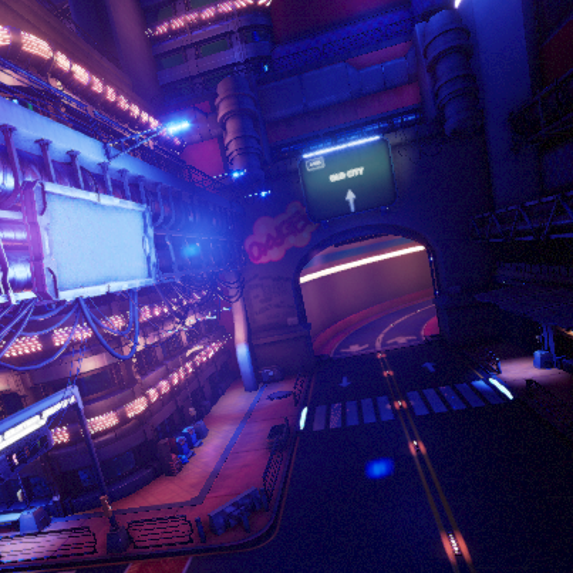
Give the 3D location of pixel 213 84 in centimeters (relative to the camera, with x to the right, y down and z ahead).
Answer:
(-788, -2110, 5153)

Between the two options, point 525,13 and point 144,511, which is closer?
point 144,511

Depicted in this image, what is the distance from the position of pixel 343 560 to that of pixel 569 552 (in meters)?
7.00

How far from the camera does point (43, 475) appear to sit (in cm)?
2178

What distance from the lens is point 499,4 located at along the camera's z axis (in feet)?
120

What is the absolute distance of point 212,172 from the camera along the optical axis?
144 feet

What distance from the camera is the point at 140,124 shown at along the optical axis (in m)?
35.0

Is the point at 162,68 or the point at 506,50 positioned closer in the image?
the point at 506,50

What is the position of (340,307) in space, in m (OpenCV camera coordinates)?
(7.26, 3.26, 62.56)

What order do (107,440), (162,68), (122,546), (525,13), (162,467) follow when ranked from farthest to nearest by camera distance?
(162,68) → (525,13) → (162,467) → (107,440) → (122,546)

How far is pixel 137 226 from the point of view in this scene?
17752mm

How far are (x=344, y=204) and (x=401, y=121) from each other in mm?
8966

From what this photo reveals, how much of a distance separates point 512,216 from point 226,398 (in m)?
25.6

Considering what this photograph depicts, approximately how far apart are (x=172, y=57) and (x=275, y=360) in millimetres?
34516

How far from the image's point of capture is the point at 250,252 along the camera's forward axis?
41895 mm

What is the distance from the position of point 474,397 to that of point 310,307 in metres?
27.7

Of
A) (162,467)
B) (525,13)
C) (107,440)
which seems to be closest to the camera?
(107,440)

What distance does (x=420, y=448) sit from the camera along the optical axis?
72.8 ft

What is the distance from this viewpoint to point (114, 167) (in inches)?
703

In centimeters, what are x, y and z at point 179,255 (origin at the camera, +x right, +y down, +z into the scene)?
(-601, -160, 2566)

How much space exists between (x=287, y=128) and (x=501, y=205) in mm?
19252

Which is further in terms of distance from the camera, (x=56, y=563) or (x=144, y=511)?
(x=144, y=511)

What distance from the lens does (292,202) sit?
4119cm
